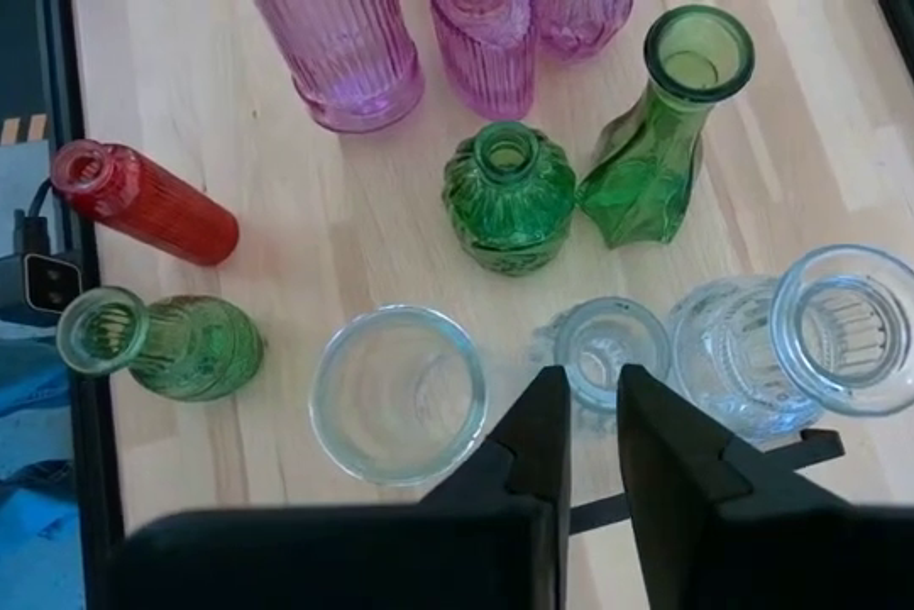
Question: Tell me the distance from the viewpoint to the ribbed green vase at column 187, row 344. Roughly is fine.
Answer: 13 inches

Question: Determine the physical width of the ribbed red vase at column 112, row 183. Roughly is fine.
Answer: 2 inches

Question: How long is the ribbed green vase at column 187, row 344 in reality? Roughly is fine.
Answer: 5 inches

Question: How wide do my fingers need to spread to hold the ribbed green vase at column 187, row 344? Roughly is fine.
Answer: 2 inches

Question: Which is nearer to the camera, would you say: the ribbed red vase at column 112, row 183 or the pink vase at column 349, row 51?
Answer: The pink vase

